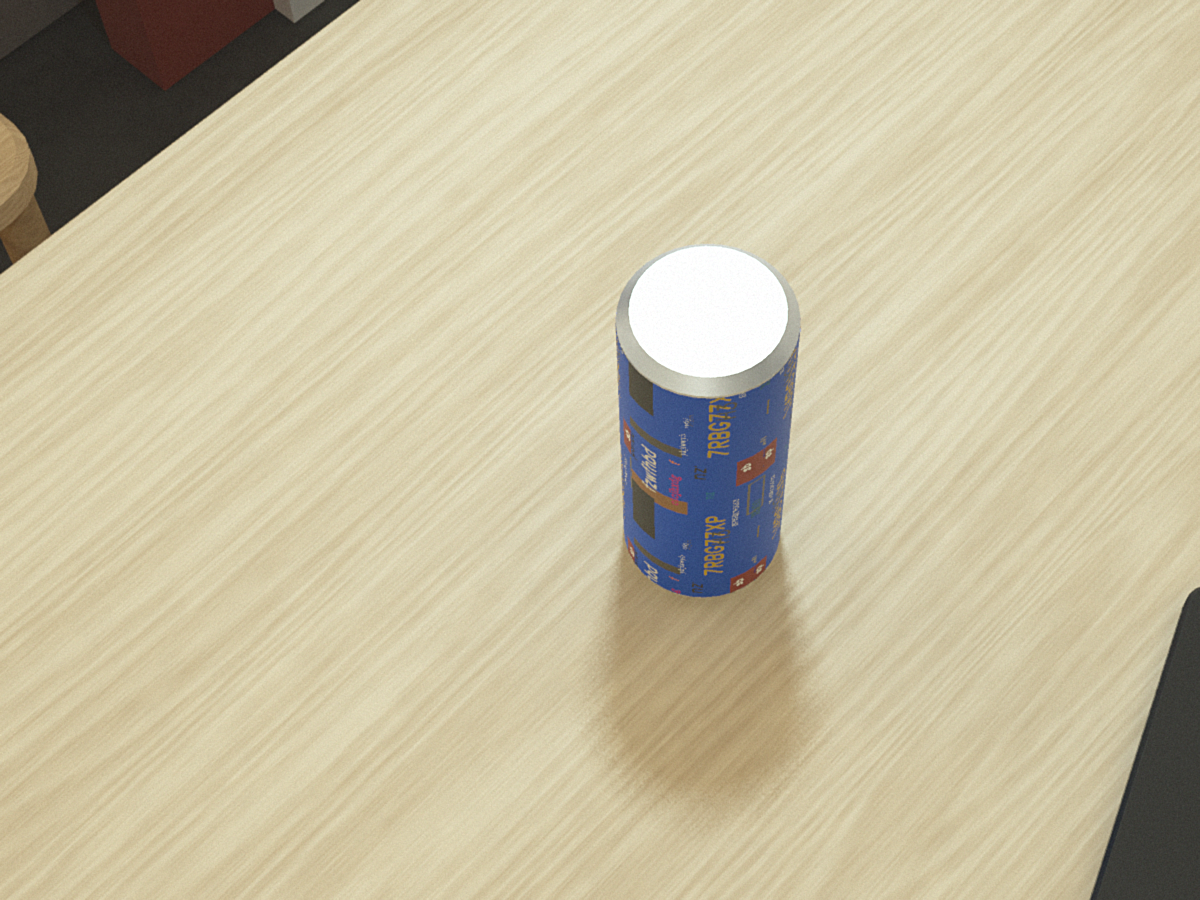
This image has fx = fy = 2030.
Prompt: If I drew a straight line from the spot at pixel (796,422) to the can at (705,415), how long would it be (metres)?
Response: 0.144 m

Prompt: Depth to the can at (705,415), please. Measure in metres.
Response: 0.578 m

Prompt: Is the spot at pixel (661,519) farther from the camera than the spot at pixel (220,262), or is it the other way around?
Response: the spot at pixel (220,262)

